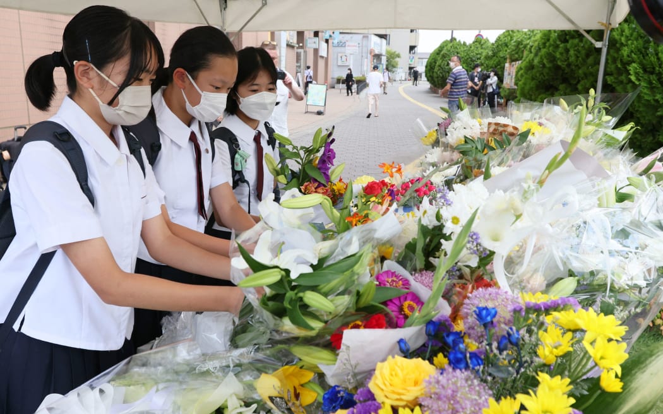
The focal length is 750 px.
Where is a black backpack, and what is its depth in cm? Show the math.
Pixel: (235, 147)
Edge pixels: (225, 126), (250, 212)
Apparent size = √((250 − 225)² + (212 − 126)²) = 90 px
Physical size ≈ 24.0 cm
Distance = focal length × physical size ÷ apparent size = 750 × 24.0 ÷ 90 = 200.0 cm
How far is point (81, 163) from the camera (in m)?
1.278
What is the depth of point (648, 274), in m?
1.155
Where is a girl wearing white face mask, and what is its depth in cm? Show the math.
Pixel: (191, 156)
Edge pixels: (154, 338), (204, 26)
Apparent size = √((204 − 154)² + (338 − 26)²) = 316 px
Physical size ≈ 73.0 cm
Distance = focal length × physical size ÷ apparent size = 750 × 73.0 ÷ 316 = 173.3 cm
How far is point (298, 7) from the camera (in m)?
2.774
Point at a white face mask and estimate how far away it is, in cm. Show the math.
Pixel: (125, 103)
Edge pixels: (74, 64), (149, 111)
Apparent size = √((149 − 74)² + (111 − 64)²) = 89 px
Physical size ≈ 16.4 cm
Distance = focal length × physical size ÷ apparent size = 750 × 16.4 ÷ 89 = 138.2 cm
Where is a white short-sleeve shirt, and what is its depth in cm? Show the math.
Pixel: (180, 169)
Edge pixels: (158, 262), (164, 87)
Apparent size = √((164 − 158)² + (262 − 87)²) = 175 px
Physical size ≈ 39.9 cm
Distance = focal length × physical size ÷ apparent size = 750 × 39.9 ÷ 175 = 171.0 cm
